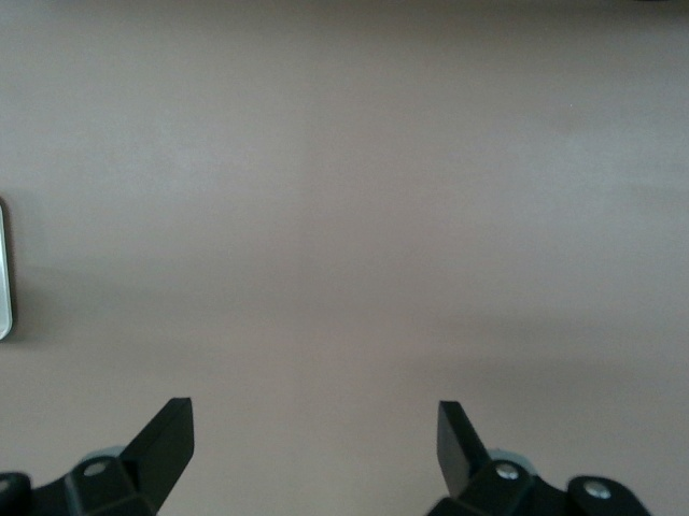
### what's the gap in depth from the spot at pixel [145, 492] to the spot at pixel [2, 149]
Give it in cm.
46 cm

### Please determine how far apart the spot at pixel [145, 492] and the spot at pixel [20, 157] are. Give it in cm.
64 cm

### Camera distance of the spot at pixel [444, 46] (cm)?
55 cm

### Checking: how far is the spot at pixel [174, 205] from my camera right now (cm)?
58 cm

